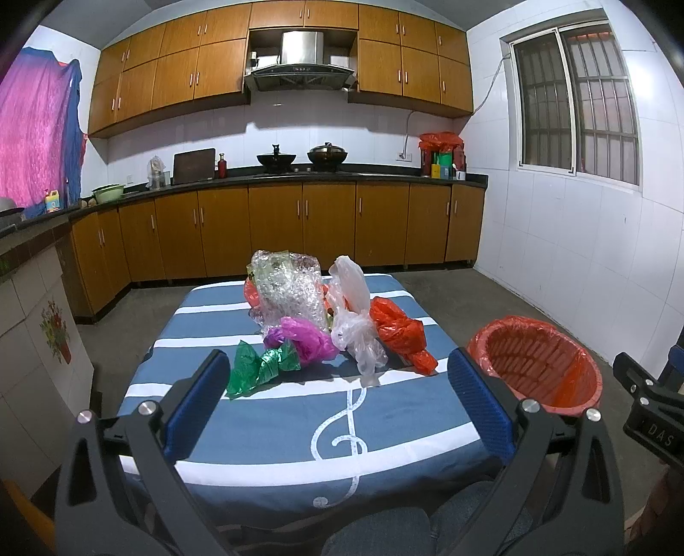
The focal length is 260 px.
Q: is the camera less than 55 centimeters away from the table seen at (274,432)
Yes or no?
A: Yes
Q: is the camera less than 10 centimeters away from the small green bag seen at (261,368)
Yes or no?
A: No
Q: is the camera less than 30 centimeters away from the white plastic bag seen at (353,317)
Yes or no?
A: No
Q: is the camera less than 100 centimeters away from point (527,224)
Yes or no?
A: No
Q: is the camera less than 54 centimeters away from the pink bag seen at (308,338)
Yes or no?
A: Yes
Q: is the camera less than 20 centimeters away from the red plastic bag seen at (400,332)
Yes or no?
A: No
